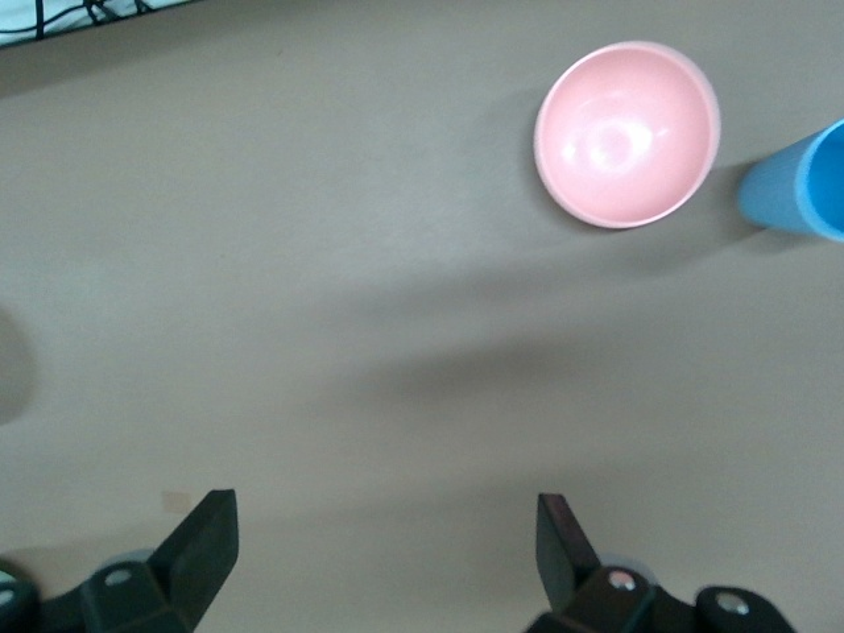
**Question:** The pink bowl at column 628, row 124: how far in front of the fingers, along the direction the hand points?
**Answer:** 0.281 meters along the approach axis.

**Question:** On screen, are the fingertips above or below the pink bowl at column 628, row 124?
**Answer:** In the camera image, the fingertips are below the pink bowl at column 628, row 124.

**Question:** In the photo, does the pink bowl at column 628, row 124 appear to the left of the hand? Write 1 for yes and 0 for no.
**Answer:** 0

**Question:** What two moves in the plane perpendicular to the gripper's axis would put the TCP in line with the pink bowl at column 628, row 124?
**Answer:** Shift 0.183 meters right and 0.190 meters up.

